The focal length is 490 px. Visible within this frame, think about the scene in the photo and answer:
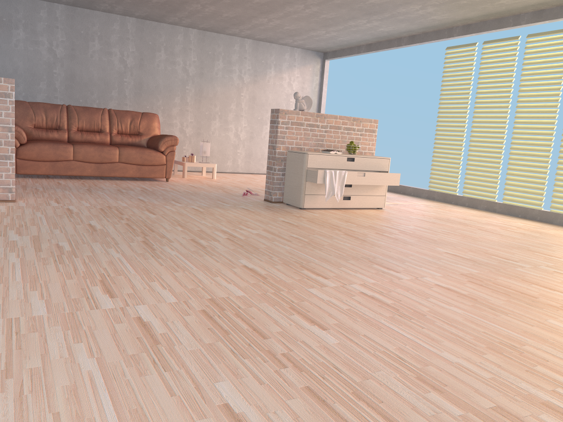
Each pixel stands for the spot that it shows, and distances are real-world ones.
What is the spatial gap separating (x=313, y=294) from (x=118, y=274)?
0.99m

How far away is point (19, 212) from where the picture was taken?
152 inches

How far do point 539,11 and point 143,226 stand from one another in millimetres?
5227

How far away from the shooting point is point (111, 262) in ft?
8.75

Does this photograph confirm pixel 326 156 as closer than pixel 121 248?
No

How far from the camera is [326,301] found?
2.30 meters

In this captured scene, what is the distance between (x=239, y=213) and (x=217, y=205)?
18.1 inches

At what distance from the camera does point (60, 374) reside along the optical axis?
145 centimetres

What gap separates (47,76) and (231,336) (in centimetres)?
704

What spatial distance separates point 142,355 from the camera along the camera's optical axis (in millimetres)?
1614

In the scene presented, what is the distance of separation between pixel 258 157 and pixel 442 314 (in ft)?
24.3

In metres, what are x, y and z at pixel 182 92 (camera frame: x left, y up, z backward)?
(1.73, 2.06, -8.49)

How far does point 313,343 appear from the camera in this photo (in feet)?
5.97

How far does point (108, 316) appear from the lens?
1.91m

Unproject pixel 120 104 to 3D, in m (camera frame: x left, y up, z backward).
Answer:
(2.66, 1.75, -8.03)

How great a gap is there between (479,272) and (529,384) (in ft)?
5.07

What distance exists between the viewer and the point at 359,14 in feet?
21.7

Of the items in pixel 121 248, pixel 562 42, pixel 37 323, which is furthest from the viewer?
pixel 562 42

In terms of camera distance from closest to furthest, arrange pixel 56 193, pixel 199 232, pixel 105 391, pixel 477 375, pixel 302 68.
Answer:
pixel 105 391 → pixel 477 375 → pixel 199 232 → pixel 56 193 → pixel 302 68

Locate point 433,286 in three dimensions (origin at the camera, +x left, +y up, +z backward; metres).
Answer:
(-0.84, -0.42, -2.70)

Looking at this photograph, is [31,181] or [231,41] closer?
[31,181]

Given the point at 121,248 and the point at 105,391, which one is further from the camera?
the point at 121,248

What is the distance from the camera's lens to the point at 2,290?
6.92 feet
